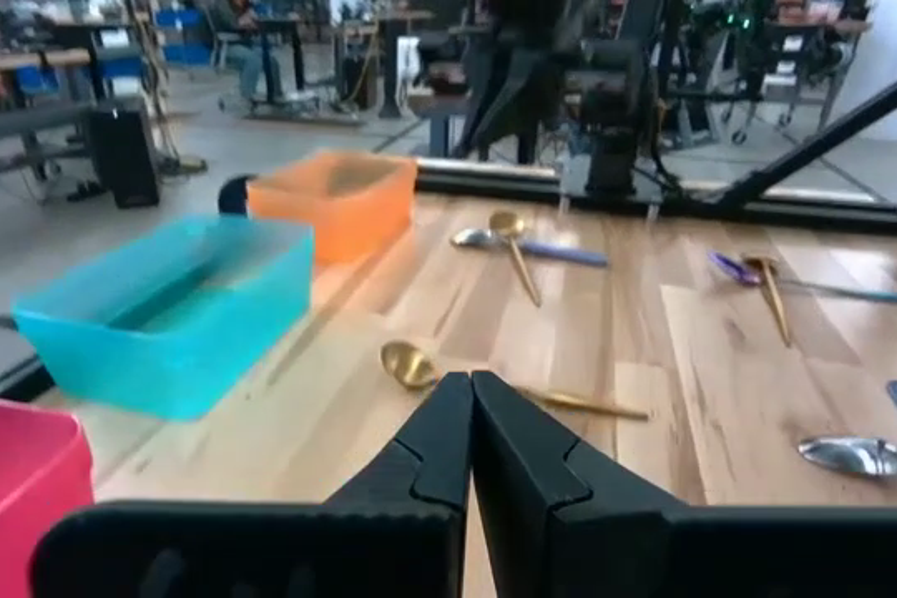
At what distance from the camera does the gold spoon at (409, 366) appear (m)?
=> That's 0.362 meters.
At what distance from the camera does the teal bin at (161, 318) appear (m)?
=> That's 0.434 meters.
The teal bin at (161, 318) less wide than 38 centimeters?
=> Yes.
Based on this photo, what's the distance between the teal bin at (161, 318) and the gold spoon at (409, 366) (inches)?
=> Close to 8.5 inches.
